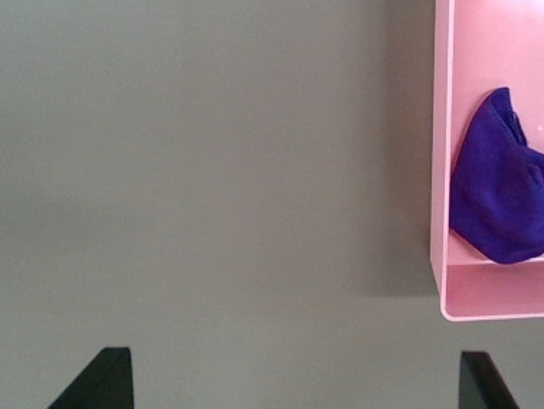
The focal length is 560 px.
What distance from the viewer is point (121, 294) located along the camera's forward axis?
64.6 centimetres

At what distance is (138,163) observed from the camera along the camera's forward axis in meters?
0.595

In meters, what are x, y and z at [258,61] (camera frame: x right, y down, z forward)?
(-0.013, -0.143, 0.551)

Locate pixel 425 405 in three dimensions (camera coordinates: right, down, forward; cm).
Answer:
(18.4, 24.0, 66.6)

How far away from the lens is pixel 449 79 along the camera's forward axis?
454mm

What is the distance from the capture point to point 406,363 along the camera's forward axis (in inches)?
25.57

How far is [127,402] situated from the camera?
155 mm

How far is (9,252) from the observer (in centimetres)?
64.0

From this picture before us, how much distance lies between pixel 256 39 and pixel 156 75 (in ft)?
0.351

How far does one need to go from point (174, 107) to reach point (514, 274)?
395mm

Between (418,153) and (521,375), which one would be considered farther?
(521,375)

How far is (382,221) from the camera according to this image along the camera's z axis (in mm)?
596

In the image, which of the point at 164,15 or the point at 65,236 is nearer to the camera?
the point at 164,15

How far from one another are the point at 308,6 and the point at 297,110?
0.338 feet

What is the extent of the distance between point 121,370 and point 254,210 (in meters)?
0.451

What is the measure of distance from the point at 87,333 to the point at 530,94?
54.9 cm

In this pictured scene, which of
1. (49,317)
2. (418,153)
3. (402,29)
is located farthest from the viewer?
(49,317)

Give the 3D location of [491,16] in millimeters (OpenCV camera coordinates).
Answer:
(216, -185, 515)

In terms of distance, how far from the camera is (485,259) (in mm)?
598

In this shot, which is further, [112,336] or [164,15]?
[112,336]

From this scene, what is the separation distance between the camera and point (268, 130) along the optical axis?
0.573m

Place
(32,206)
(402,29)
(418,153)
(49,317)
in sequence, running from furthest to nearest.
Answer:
(49,317) > (32,206) > (418,153) > (402,29)

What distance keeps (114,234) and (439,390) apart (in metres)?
0.414
